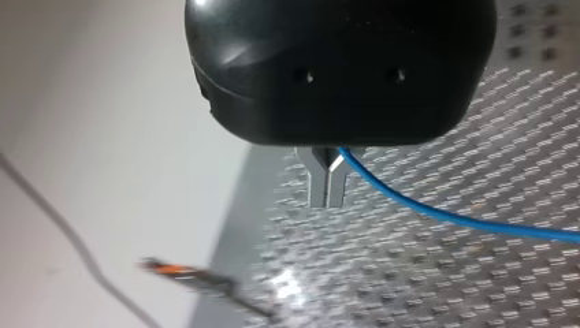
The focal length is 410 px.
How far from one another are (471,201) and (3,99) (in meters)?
0.673

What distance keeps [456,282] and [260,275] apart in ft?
0.560

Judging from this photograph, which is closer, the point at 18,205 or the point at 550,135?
the point at 550,135

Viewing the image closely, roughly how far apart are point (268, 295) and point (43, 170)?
36.6 cm

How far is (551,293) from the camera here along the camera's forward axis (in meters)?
0.321

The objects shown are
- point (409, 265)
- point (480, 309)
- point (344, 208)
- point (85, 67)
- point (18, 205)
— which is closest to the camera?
point (480, 309)

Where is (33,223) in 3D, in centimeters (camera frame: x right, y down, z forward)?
(-31.7, 5.6, 50.6)

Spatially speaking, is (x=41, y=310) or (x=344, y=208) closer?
(x=344, y=208)

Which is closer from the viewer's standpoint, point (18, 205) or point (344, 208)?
point (344, 208)

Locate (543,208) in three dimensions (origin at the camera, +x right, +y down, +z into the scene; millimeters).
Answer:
(209, 26, 350)

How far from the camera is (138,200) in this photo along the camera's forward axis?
478mm

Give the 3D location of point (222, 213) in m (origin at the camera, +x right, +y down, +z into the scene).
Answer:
(-0.076, 0.039, 0.438)

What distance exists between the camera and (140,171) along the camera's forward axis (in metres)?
0.500

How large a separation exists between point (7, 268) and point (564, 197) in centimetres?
58.4

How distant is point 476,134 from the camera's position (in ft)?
1.298

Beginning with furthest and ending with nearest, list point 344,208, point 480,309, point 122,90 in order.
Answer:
point 122,90
point 344,208
point 480,309

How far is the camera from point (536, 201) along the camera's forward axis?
0.354 meters

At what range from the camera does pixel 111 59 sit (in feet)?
2.021

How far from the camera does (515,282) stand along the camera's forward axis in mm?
331

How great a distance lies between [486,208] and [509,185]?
30 millimetres

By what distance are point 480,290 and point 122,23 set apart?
2.031 ft

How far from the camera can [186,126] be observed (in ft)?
1.696

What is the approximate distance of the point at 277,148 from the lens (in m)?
0.449
